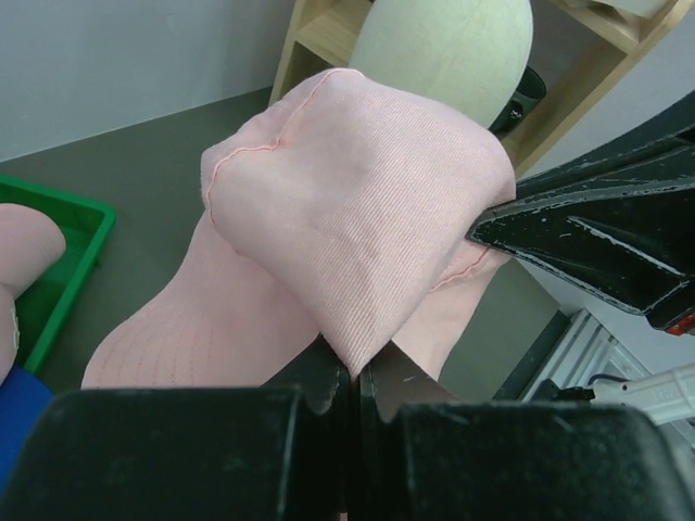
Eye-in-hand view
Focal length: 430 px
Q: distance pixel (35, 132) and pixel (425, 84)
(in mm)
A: approx 558 millimetres
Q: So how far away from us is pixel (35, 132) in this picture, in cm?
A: The camera is 57.9 centimetres from pixel (35, 132).
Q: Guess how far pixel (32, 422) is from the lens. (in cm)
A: Roughly 37.6 centimetres.
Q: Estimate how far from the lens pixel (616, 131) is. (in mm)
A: The camera is 651 millimetres from pixel (616, 131).
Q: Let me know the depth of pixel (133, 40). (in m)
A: Around 0.573 metres.
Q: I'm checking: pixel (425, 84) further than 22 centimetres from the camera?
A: Yes.
